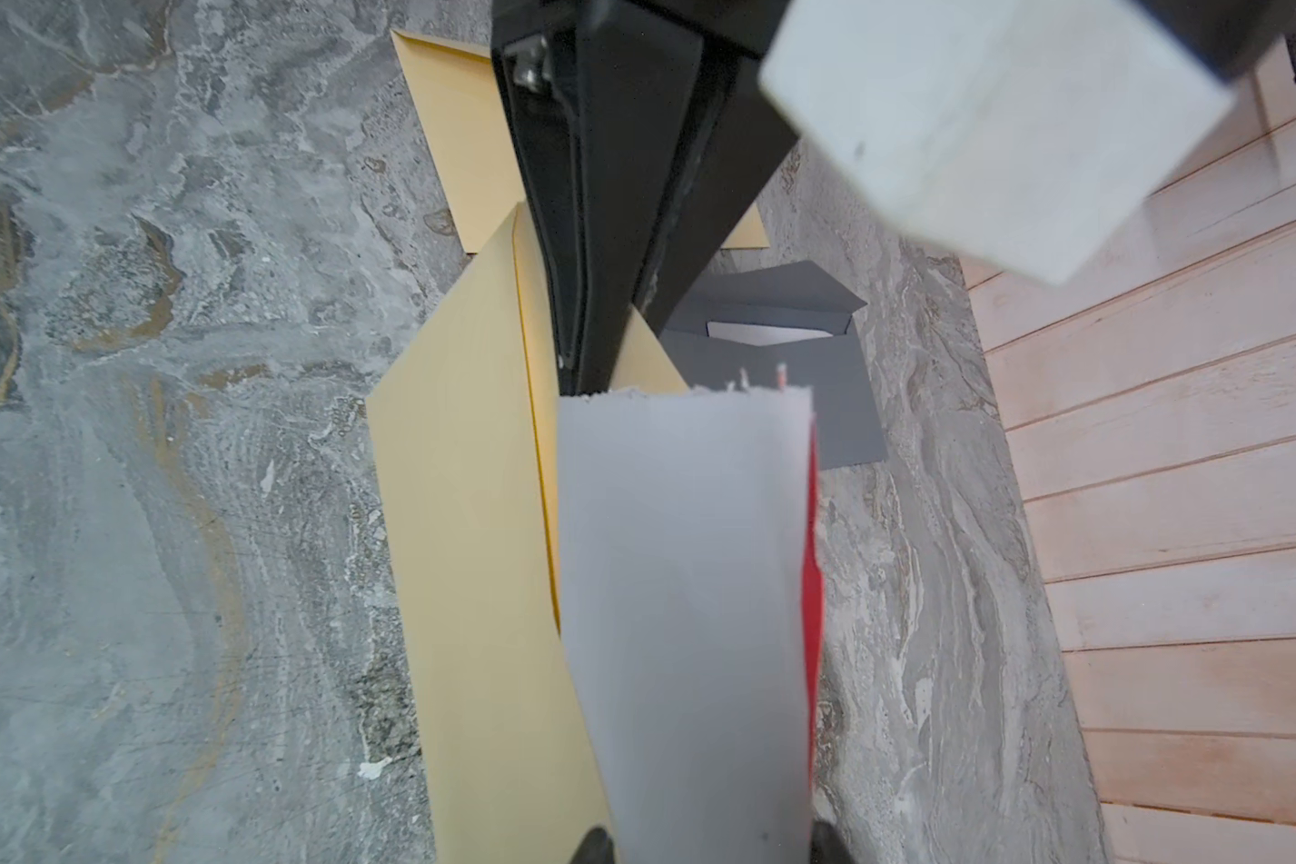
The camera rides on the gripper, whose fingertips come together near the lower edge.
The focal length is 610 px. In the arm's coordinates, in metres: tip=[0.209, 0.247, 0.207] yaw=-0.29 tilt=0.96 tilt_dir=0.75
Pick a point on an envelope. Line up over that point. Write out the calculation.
Envelope: pixel (445, 68)
Spot straight below the gripper: (434, 776)
Offset right in the picture ≈ -0.043 m
Offset up in the picture ≈ 0.317 m
Picture right, in the arm's axes = (cos(yaw), sin(yaw)) = (cos(-0.29), sin(-0.29)) = (0.958, -0.286)
Picture up, in the arm's axes = (-sin(yaw), cos(yaw)) = (0.286, 0.958)
Move = offset right × picture right + offset up × picture up = -0.043 × (0.958, -0.286) + 0.317 × (0.286, 0.958) = (0.049, 0.316) m
New position = tip + move = (0.209, 0.247) + (0.049, 0.316) = (0.258, 0.563) m
Distance to move = √(0.049² + 0.316²) = 0.320 m
Lined up to begin with (within 0.02 m)? 0.320 ≥ 0.02, so no
